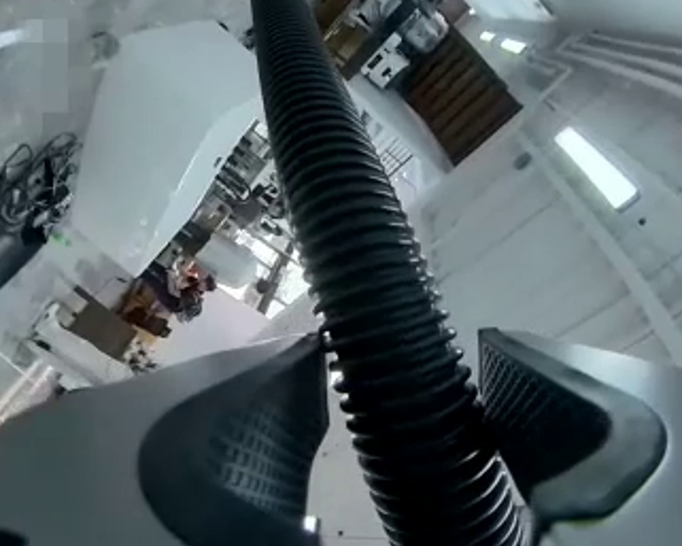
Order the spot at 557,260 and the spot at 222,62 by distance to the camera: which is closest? The spot at 222,62
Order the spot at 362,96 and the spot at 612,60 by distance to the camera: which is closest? The spot at 612,60
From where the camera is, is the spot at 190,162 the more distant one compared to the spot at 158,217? No
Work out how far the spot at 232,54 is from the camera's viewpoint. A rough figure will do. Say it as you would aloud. One hundred forty-eight centimetres
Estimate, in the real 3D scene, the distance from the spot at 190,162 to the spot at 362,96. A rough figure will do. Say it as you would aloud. Two hundred ninety-six centimetres
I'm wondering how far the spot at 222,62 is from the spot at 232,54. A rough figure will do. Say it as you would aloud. Fifteen centimetres
